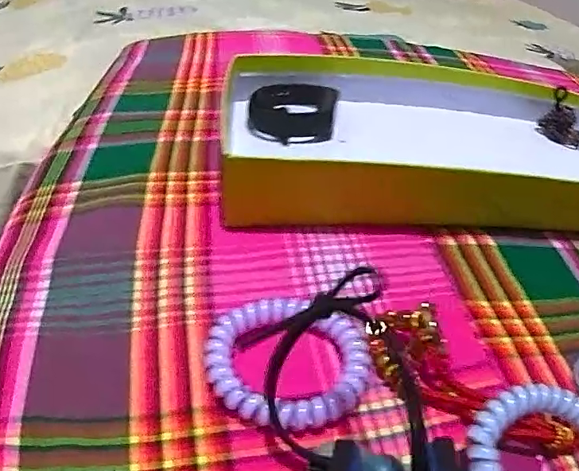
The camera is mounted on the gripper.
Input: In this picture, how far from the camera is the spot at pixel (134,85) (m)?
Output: 0.342 meters.
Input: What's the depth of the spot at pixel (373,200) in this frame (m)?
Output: 0.206 meters.
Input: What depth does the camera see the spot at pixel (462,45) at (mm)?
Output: Depth: 803 millimeters.
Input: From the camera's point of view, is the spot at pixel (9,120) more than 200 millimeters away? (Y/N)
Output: Y
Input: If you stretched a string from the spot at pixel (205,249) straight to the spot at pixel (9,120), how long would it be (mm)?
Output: Around 413 millimeters, point to point.
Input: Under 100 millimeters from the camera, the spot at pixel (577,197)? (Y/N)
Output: N
